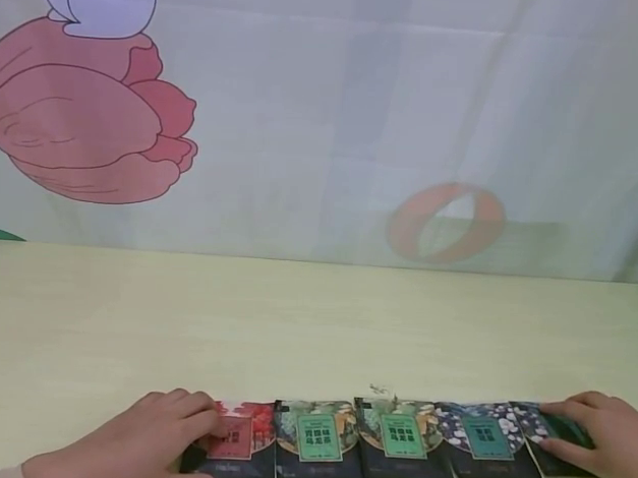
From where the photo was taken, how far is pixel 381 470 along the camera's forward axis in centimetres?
45.2

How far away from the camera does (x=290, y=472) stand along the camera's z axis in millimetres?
437

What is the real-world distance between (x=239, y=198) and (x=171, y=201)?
8.4cm

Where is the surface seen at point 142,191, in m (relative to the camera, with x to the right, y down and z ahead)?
(-0.211, -0.064, 0.618)

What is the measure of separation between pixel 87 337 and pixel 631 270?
2.355ft

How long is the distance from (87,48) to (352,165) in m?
0.307

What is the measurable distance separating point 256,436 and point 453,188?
15.07 inches

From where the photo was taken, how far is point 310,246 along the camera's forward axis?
2.228 ft

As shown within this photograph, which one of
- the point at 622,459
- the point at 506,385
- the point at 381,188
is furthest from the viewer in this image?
the point at 381,188

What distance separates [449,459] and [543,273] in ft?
1.222

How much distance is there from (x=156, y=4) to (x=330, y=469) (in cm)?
49.4

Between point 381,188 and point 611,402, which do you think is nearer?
point 611,402

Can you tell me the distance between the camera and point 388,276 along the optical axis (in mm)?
699

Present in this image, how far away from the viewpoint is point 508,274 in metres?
0.740

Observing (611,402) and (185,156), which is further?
(185,156)

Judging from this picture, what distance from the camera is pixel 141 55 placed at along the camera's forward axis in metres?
0.519

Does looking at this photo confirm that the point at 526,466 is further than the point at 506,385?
No

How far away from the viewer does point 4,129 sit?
565mm

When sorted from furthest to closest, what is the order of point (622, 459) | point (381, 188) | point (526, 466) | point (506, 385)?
point (381, 188) > point (506, 385) > point (526, 466) > point (622, 459)

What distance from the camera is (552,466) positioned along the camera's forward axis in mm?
481

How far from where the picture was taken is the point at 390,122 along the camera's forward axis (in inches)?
22.76

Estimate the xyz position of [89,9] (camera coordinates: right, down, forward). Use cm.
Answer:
(-21.8, -24.2, 49.2)

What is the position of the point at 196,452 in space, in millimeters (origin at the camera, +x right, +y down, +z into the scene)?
(-106, 203, 439)
